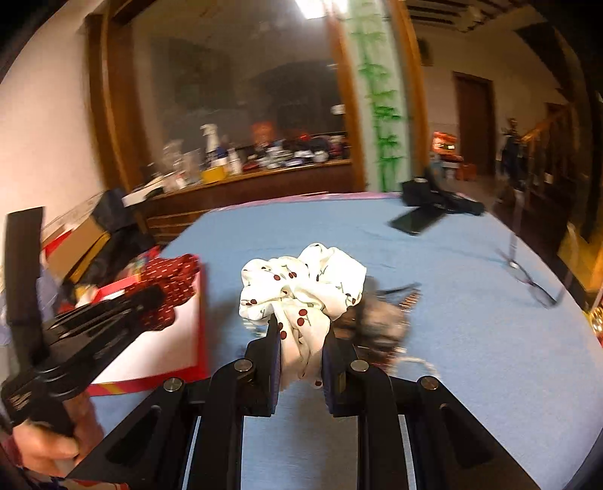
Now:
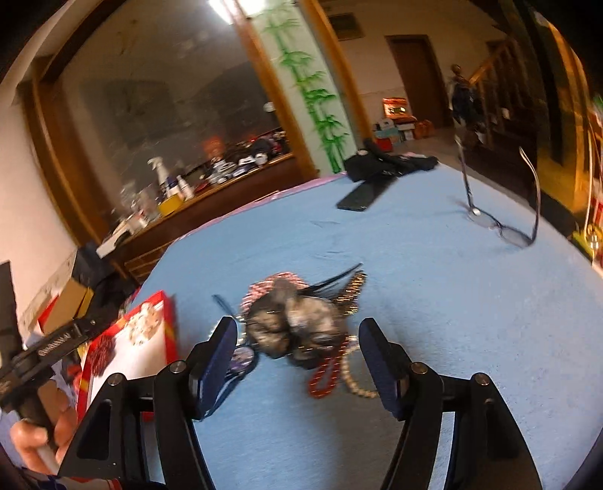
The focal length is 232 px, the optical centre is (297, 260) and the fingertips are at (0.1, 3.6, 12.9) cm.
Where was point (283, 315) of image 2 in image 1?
[360, 312]
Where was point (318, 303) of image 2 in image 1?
[390, 308]
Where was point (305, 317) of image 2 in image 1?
[377, 318]
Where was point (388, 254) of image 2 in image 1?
[434, 282]
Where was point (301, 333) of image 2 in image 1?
[369, 333]
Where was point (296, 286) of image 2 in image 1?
[374, 287]
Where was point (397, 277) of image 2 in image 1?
[440, 305]
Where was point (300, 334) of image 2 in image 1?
[368, 334]
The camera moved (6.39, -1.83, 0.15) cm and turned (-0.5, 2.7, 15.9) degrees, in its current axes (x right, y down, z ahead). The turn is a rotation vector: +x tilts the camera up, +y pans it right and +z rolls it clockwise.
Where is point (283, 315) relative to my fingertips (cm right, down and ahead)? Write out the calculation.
Match in image 1: (360, 312)
Lens distortion: small
Corrected for the turn = (360, 312) rotated by (0.5, -2.7, -15.9) degrees = (360, 292)
Parallax in x = 360 - 283 = 77 px
Pixels from centre = 360 - 297 = 63 px
Depth = (focal length * move right - pixels from centre * move ahead) / parallax = (232 * 6.39 - 63 * 0.15) / 77 = (1482.48 - 9.45) / 77 = 1473.03 / 77 = 19.1 cm
Right of the camera = (x - centre x) * depth / focal length = (283 - 297) * 19.1 / 232 = -1.2 cm
Down from the camera = (y - centre y) * depth / focal length = (315 - 260) * 19.1 / 232 = 4.5 cm
Offset = (right, down, depth) - fingertips = (-1.2, 4.5, 19.1) - (0.1, 3.6, 12.9) = (-1.3, 0.9, 6.2) cm
Between the fingers? no
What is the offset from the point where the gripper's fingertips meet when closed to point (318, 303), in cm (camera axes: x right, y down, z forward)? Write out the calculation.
Match in image 1: (390, 308)
Lens distortion: too large to triangulate
Depth ~ 19.1 cm
Right of the camera = (x - centre x) * depth / focal length = (318 - 297) * 19.1 / 232 = 1.7 cm
Down from the camera = (y - centre y) * depth / focal length = (303 - 260) * 19.1 / 232 = 3.5 cm
Offset = (right, down, depth) - fingertips = (1.7, 3.5, 19.1) - (0.1, 3.6, 12.9) = (1.6, -0.1, 6.2) cm
Between the fingers? no
